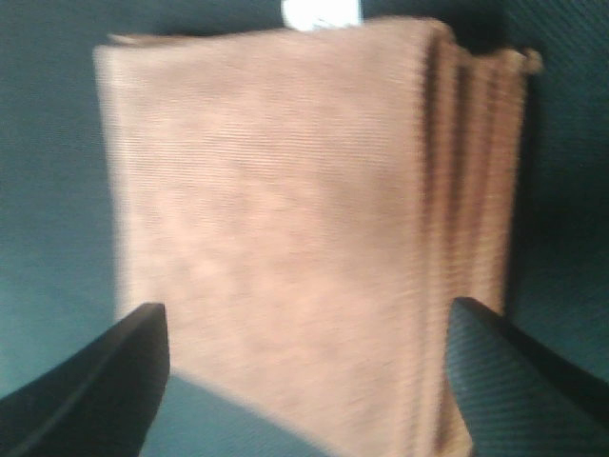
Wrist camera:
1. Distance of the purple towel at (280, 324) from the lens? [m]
I don't see any purple towel in this image.
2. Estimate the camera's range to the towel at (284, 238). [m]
Roughly 0.161 metres.
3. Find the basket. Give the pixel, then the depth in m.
No basket in view, so I can't say.
